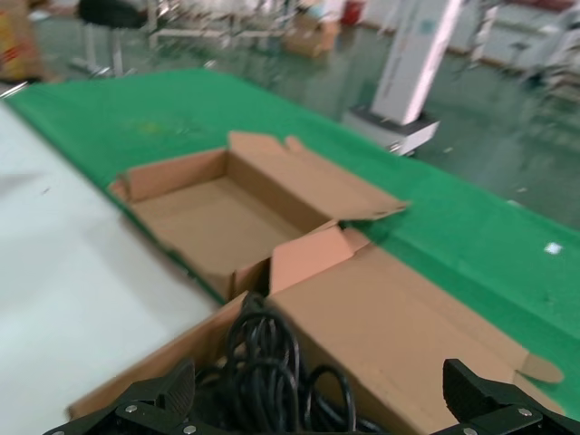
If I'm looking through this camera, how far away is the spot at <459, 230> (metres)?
Approximately 0.615 metres.
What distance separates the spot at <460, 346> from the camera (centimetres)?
That's 40.5 centimetres.
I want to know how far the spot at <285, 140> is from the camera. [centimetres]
Estimated at 76.0 centimetres.
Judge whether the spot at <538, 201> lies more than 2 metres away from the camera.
Yes.
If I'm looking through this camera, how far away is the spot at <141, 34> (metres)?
I'd say 4.481 metres.
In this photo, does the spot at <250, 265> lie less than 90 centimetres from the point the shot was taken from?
Yes.
